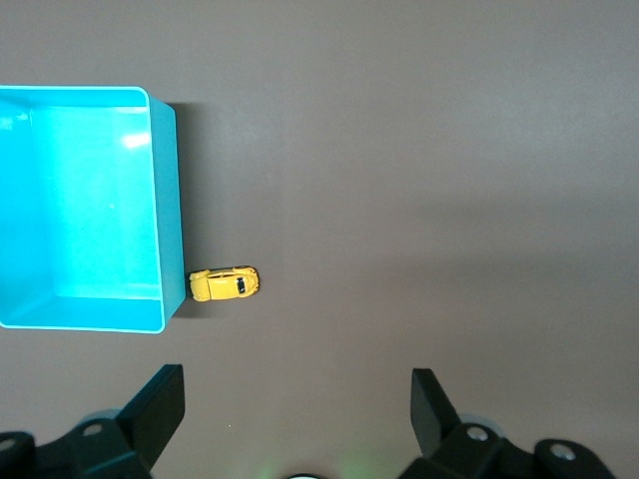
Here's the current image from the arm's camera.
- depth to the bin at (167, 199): 53.9 centimeters.
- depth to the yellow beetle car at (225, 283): 58.5 centimeters.
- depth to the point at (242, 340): 63.8 centimeters.
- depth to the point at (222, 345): 64.1 centimeters.
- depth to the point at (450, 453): 9.6 centimeters.
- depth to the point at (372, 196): 57.9 centimeters.
